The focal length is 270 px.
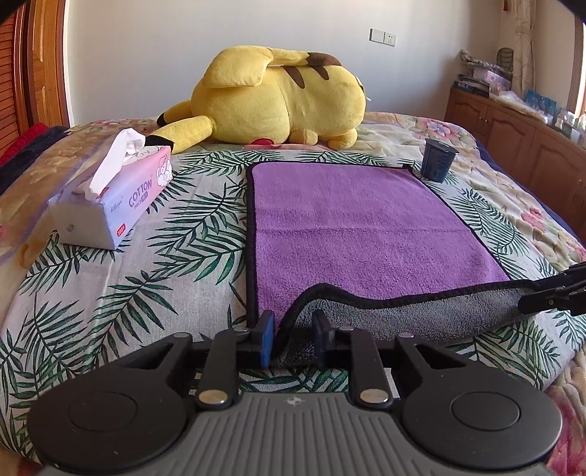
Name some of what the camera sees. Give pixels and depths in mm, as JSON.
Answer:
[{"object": "wooden cabinet", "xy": [513, 128], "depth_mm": 981}, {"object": "yellow plush toy", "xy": [278, 99], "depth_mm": 484}, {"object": "purple towel", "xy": [352, 227], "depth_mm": 278}, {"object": "dark blue cup", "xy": [438, 161], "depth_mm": 410}, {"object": "tissue box", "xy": [110, 198], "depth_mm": 200}]

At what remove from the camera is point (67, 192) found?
0.193 metres

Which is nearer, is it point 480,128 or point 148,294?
point 148,294

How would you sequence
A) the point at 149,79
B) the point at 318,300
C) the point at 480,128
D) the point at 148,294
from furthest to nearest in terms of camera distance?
the point at 480,128, the point at 149,79, the point at 148,294, the point at 318,300

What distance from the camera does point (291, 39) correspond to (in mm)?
1137

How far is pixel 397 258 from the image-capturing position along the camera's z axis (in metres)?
0.247

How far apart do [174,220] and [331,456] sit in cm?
26.9

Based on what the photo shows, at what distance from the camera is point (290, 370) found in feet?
0.514

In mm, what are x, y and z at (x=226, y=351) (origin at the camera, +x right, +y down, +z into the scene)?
(-22, 31, 82)

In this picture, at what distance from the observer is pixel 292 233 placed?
0.258 meters

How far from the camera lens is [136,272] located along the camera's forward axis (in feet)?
0.671

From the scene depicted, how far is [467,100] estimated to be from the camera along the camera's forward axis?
4.187 ft

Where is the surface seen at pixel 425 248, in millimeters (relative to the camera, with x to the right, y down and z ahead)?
(136, -6, 264)

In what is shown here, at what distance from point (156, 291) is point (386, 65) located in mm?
1721

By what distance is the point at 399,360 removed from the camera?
86mm

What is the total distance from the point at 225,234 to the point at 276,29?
4.741ft

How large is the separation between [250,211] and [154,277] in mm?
122

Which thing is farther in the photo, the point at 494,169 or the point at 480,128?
the point at 480,128
